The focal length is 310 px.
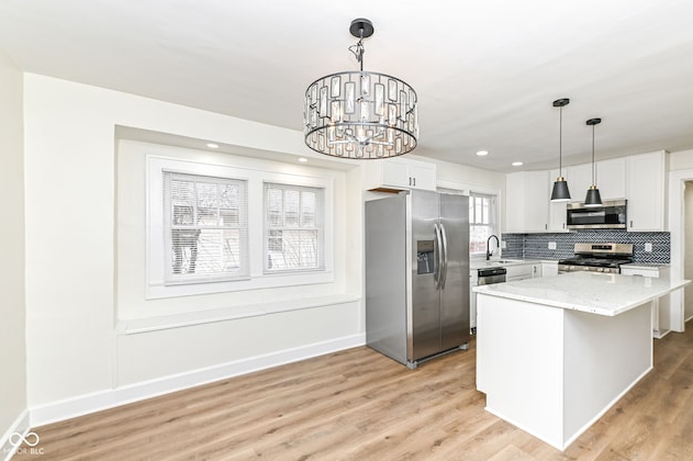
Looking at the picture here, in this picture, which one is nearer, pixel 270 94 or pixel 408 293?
pixel 270 94

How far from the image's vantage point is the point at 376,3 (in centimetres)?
150

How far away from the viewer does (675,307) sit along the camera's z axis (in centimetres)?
420

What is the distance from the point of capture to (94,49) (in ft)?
6.25

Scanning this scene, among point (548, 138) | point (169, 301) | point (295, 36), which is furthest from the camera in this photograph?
point (548, 138)

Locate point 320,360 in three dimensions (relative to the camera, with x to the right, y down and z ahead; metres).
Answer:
(-0.28, 1.41, 3.37)

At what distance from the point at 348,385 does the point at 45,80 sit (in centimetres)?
336

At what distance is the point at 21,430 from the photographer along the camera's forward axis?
2.07 metres

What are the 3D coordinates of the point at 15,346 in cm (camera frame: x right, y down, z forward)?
(-218, 76, 204)

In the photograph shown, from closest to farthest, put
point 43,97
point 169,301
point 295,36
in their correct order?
point 295,36
point 43,97
point 169,301

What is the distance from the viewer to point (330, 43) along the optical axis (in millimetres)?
1819

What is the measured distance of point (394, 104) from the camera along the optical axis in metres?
1.46

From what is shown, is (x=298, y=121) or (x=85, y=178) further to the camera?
(x=298, y=121)

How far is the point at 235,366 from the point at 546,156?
4721mm

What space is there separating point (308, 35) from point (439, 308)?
2.91 metres

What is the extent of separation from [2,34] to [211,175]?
1629 mm

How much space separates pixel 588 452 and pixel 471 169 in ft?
13.0

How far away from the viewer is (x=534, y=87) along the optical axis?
7.72 feet

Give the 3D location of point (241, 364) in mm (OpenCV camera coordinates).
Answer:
(-1024, 1307, 3025)

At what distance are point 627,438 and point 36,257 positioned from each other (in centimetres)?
420

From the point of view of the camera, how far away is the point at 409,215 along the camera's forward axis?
3247 millimetres

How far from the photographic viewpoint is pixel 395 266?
3403 mm
